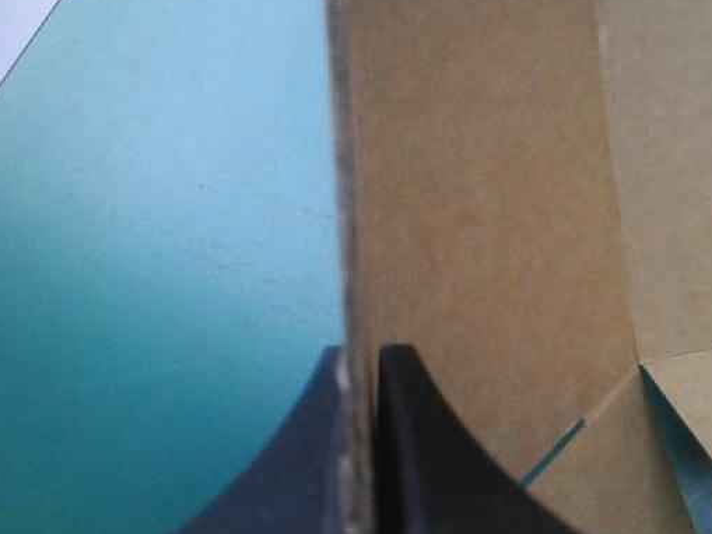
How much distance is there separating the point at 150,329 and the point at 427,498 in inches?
13.97

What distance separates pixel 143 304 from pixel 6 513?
0.136 meters

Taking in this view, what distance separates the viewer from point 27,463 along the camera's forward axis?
40.8cm

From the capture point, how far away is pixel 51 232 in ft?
1.423

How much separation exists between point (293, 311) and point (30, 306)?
0.548ft

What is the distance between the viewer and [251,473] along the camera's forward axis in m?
0.081

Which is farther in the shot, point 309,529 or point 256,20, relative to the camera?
point 256,20

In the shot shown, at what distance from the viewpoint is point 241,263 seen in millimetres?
401

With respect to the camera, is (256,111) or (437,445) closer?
(437,445)

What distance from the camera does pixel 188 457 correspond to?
0.386m

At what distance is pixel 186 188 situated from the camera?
0.418 meters

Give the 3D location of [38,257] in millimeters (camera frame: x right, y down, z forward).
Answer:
(-195, -6, 432)

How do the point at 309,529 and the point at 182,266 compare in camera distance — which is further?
the point at 182,266

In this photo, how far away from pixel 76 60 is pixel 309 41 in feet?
0.533

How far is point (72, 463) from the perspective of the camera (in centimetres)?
40.1

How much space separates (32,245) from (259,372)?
17.1 cm

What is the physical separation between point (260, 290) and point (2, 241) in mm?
176

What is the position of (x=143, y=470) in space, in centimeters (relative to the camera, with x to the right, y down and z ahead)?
(-11.5, 11.0, 39.0)

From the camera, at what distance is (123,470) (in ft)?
1.290

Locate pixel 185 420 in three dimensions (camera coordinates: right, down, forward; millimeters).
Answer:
(-93, 83, 390)

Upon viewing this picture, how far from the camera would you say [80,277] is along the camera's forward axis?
42.3 cm
